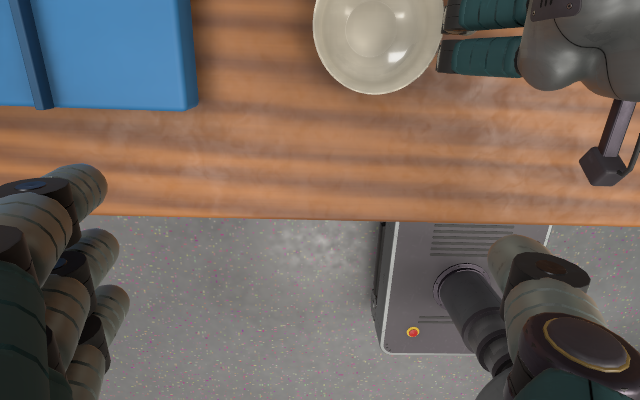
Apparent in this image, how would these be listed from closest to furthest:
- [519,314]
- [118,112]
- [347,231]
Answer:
[519,314] < [118,112] < [347,231]

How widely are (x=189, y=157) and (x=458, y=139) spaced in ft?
1.281

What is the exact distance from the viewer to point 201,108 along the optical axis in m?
0.485

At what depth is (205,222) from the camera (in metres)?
1.443

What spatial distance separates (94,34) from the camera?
1.296ft

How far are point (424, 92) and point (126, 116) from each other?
0.412 m

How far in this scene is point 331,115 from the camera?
494mm

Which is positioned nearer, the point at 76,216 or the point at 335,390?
the point at 76,216

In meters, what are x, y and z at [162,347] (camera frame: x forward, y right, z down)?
(1.673, -0.747, 0.700)

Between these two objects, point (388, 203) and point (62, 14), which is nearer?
point (62, 14)

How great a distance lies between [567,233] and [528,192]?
48.18 inches

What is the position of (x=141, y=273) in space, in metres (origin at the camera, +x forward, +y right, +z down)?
(1.522, -0.770, 0.317)

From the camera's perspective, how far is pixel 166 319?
161.4 centimetres

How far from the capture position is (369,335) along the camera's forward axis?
1.682 meters

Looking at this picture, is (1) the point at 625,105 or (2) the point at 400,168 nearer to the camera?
(1) the point at 625,105

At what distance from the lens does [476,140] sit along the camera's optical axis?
0.513 meters

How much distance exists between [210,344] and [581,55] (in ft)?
5.853

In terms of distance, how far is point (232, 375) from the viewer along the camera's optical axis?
5.740ft

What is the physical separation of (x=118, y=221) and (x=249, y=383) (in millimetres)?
1014

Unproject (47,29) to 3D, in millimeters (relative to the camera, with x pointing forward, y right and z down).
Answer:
(392, -303, -189)

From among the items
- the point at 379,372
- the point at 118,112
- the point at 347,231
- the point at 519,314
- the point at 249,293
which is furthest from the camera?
the point at 379,372

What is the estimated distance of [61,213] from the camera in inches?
5.38

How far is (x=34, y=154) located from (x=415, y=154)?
1.794ft
